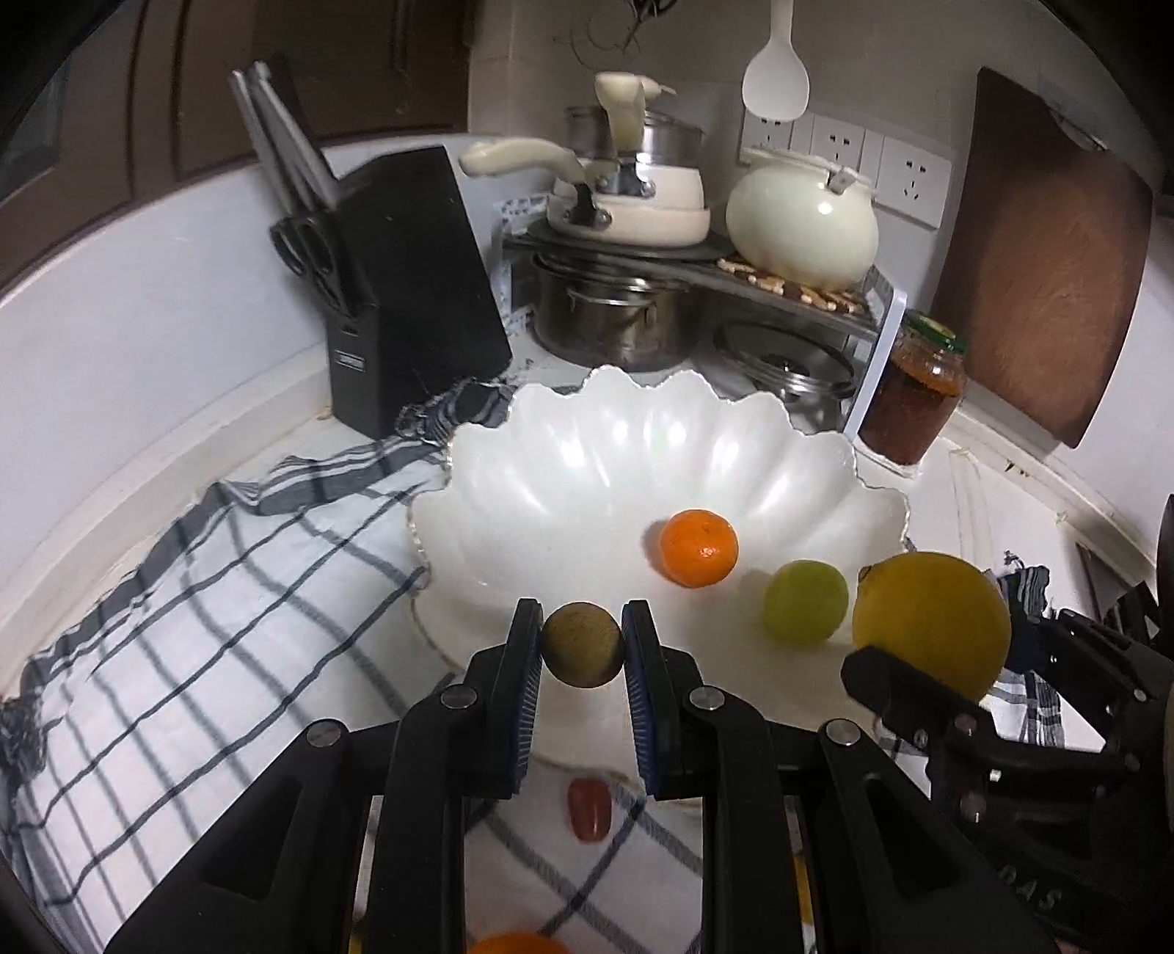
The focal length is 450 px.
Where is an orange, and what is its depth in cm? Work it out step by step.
Location: (698, 541)
Edge pixels: (698, 509), (698, 587)
Size in pixels = 587 − 509 = 78 px
Physical size ≈ 4.4 cm
Depth = focal length × physical size / size in pixels = 450 × 4.4 / 78 = 25.4 cm
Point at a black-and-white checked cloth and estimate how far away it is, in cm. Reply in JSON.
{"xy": [266, 617], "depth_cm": 22.7}
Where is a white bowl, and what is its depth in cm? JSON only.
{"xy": [552, 508], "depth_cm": 29.4}
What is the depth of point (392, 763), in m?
0.057
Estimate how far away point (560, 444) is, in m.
0.304
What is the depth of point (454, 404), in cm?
33.2
